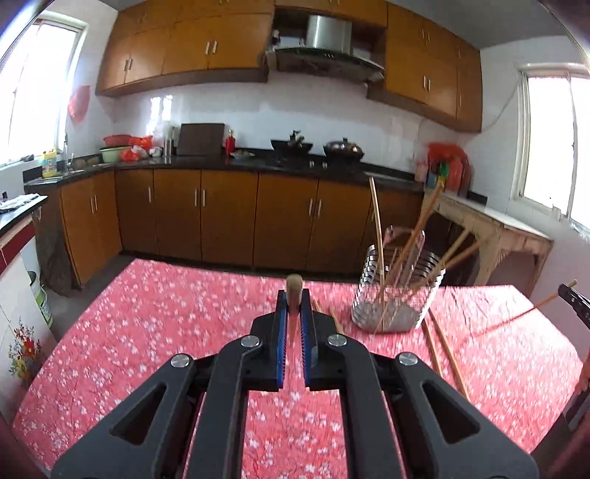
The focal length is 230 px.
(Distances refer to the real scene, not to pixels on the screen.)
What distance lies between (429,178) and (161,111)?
2.61m

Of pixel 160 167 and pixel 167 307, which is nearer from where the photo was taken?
pixel 167 307

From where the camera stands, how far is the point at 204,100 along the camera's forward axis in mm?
1634

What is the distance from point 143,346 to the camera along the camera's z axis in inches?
9.95

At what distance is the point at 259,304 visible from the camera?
0.40 metres

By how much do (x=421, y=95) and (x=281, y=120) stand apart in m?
1.21

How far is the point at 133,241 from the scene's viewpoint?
1.51m

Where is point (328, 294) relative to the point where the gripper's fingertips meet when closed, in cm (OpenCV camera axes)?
(7.1, 7.8, 32.6)

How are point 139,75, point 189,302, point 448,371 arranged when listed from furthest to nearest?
point 139,75
point 189,302
point 448,371

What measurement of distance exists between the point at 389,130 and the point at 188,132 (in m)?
1.82

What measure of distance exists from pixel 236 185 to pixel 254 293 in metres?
1.10

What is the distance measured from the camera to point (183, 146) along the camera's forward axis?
5.583ft

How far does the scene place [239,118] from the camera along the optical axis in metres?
1.73

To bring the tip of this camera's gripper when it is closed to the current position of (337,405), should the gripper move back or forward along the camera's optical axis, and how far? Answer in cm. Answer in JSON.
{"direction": "forward", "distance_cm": 9.4}

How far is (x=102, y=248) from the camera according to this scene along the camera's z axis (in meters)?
1.23

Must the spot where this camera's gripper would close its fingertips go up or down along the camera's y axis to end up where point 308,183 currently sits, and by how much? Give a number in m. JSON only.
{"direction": "up", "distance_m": 0.390}

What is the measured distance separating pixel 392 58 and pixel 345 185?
116.1 cm

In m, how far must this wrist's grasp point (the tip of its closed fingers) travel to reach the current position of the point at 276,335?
0.05

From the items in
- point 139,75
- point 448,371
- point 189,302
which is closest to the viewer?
point 448,371

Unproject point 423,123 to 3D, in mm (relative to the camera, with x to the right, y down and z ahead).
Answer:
(1267, -1141, 1767)

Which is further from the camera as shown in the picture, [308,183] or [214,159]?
[214,159]

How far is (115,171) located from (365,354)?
191.9 centimetres

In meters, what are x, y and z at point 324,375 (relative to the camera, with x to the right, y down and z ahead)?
(0.010, 0.045, 0.065)

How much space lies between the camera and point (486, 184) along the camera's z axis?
1469 millimetres

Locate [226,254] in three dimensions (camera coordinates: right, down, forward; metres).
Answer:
(-0.486, 0.104, 1.584)

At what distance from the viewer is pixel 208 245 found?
1549 mm

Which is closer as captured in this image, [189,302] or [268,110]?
[189,302]
